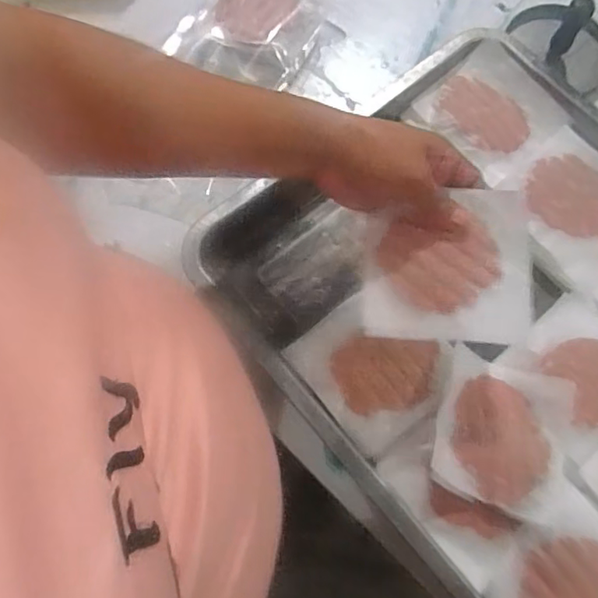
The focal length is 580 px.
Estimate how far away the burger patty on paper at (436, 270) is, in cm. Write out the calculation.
Opposite edges: (363, 266), (531, 266)
Real size ≈ 11.9 cm
Size in the image = 531 - 363 = 168 px
Distance = focal length * real size / size in the image = 580 * 11.9 / 168 = 41.1 cm
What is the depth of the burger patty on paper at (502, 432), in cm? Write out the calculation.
Opposite edges: (520, 370), (485, 504)
Real size ≈ 10.5 cm
Size in the image = sqrt((520 - 485)^2 + (504 - 370)^2) = 138 px
Distance = focal length * real size / size in the image = 580 * 10.5 / 138 = 44.1 cm
